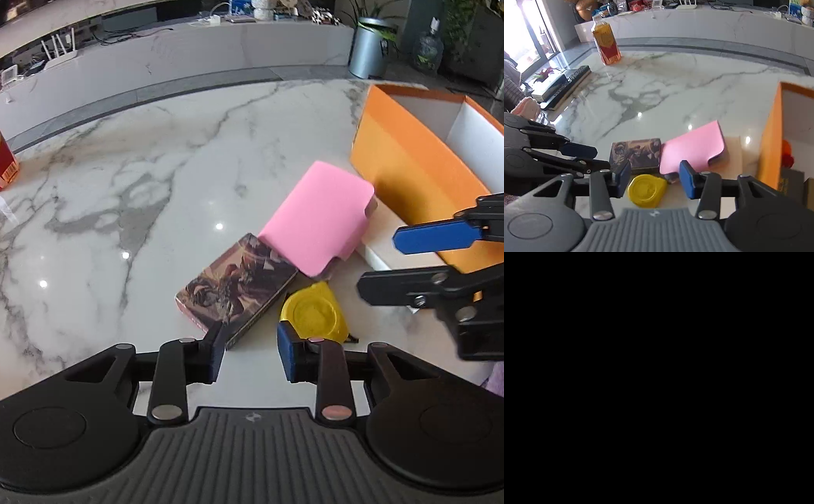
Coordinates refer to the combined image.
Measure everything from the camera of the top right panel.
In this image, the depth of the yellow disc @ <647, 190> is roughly 249 millimetres.
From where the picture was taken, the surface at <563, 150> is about 210 millimetres away.
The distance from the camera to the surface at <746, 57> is 1242 millimetres.
